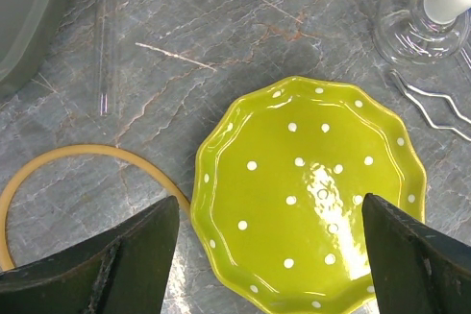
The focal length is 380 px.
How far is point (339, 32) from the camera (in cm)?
34.1
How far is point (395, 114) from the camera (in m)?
0.317
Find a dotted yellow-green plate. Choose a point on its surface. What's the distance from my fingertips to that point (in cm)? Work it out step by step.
Where the fingertips would meet: pixel (270, 206), depth ≈ 14.9 cm
Dotted yellow-green plate: pixel (289, 164), depth ≈ 31.5 cm
Forward = object depth - fingertip depth = 31.5 - 14.9 = 16.6 cm
Right of the fingertips ≈ 1.4 cm
Down from the fingertips ≈ -1.4 cm
Total distance = √(forward² + right² + down²) = √(16.6² + 1.4² + (-1.4)²) = 16.7 cm
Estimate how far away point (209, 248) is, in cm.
28.5
